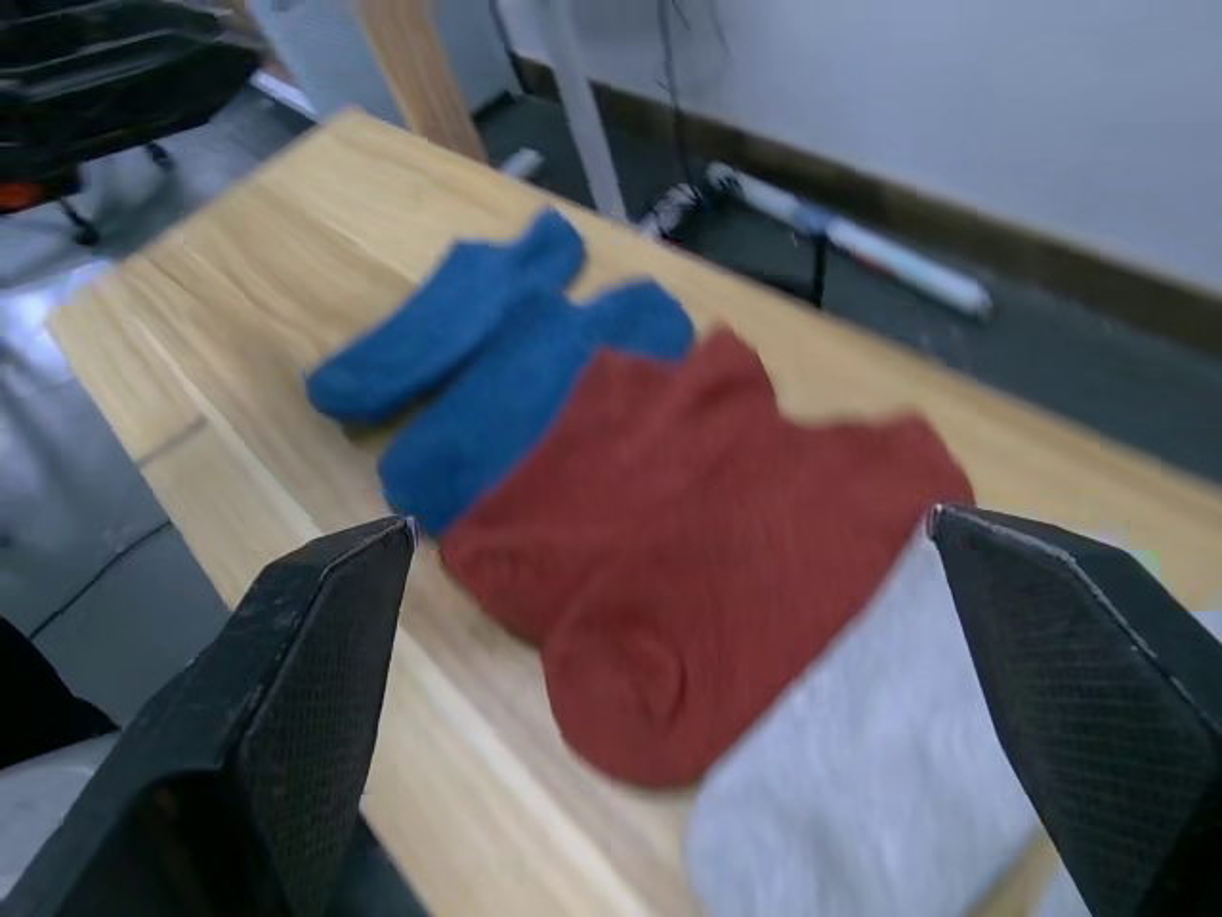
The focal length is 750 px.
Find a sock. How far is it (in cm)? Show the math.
Position in the image: (422, 344)
Edge pixels: (320, 411), (568, 223)
Size in pixels = √((568 - 320)² + (411 - 223)²) = 311 px
Real size ≈ 17.7 cm
Depth = focal length · real size / size in pixels = 750 · 17.7 / 311 = 42.7 cm
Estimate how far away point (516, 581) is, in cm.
28.7
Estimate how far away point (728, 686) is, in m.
0.262
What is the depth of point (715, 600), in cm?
27.8
